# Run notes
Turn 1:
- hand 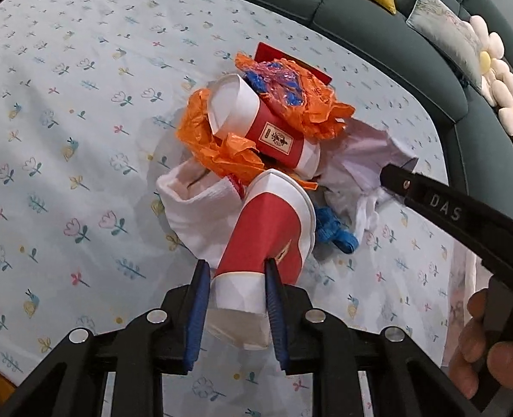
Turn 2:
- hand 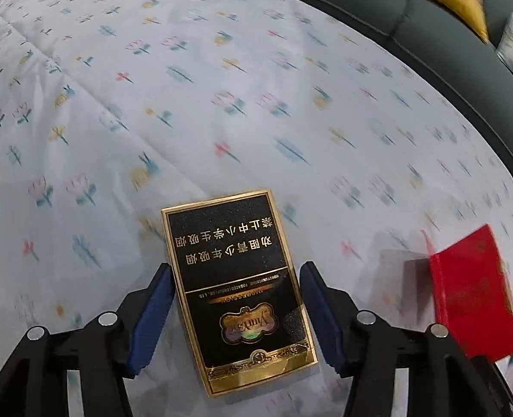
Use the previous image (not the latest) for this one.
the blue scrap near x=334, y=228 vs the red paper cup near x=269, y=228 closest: the red paper cup
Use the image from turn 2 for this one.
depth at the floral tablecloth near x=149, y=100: 0.16 m
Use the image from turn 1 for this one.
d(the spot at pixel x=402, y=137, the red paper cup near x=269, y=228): 0.33 m
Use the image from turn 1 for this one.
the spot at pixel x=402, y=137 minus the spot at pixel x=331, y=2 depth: -0.28 m
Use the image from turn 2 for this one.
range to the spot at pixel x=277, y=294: 0.12 m
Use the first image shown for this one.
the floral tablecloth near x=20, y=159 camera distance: 0.16 m
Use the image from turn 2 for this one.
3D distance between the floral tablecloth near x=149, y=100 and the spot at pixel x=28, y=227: 0.12 m
